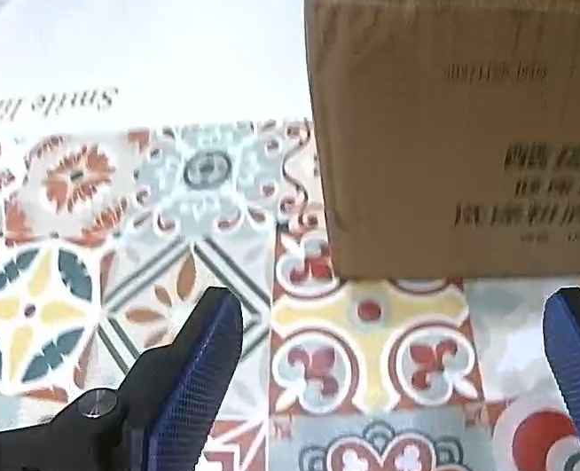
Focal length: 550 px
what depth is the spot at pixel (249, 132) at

33.9 cm

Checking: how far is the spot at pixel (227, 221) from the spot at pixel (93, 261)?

7.9 cm

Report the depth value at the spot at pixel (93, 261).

29.0 cm

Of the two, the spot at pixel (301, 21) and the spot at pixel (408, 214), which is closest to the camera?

the spot at pixel (408, 214)

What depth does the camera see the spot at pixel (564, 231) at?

20.9 cm

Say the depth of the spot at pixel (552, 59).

14.2 cm

